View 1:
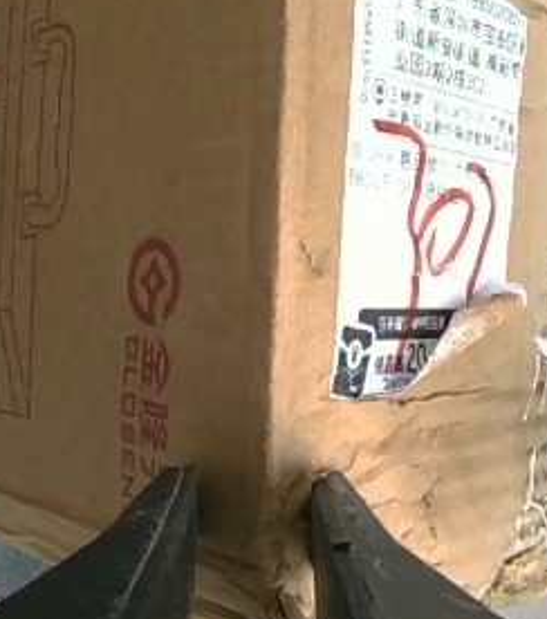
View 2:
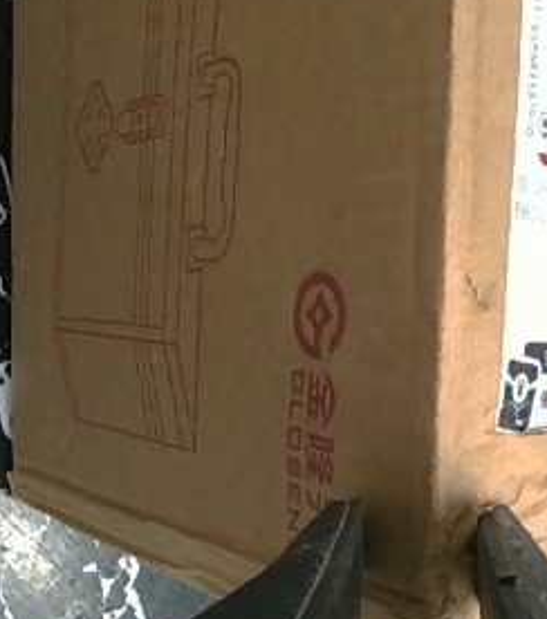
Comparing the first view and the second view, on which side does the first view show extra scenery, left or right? right
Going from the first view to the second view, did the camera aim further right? no
